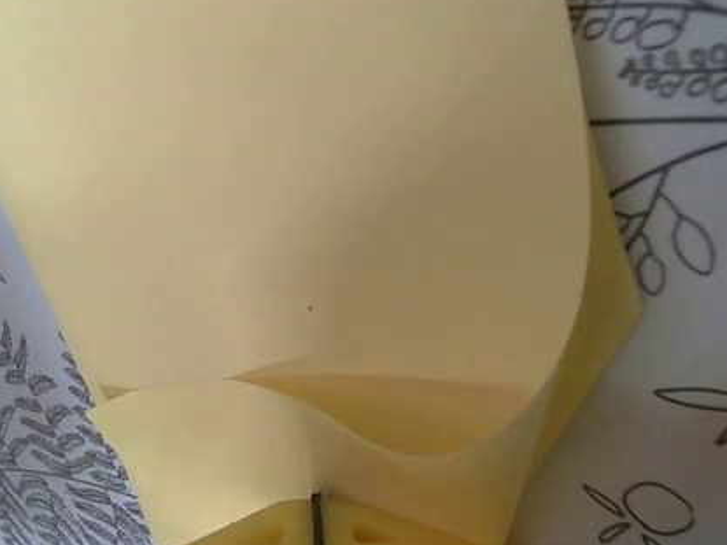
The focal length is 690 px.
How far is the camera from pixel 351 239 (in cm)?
7.5

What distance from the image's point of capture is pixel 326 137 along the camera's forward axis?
73 mm

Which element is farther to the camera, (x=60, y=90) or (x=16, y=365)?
(x=16, y=365)

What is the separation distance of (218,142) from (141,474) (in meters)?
0.07

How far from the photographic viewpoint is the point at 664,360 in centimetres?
6.1

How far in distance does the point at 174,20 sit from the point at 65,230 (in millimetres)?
44

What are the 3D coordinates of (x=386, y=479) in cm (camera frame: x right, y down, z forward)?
(0.3, 2.5, 8.3)

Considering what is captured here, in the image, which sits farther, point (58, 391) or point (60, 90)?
point (58, 391)

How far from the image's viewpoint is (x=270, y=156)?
7.8 centimetres

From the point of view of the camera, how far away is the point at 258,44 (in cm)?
7.4

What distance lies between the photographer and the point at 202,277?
9.2 centimetres

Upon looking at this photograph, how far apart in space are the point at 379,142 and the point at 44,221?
0.225 feet

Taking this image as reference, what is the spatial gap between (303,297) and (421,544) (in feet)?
0.10

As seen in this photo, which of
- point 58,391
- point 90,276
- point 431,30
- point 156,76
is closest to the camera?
point 431,30

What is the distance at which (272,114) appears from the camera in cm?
7.6

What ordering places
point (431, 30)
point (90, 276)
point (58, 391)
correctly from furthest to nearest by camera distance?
point (58, 391)
point (90, 276)
point (431, 30)

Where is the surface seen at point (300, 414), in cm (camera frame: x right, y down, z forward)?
(-0.8, 1.8, 8.8)

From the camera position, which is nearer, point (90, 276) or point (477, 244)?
point (477, 244)

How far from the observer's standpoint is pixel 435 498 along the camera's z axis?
3.14 inches

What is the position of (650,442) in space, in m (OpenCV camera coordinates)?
(0.026, 0.015, 0.064)

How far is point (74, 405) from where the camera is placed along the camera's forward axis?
0.413ft

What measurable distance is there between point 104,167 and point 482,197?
58 millimetres
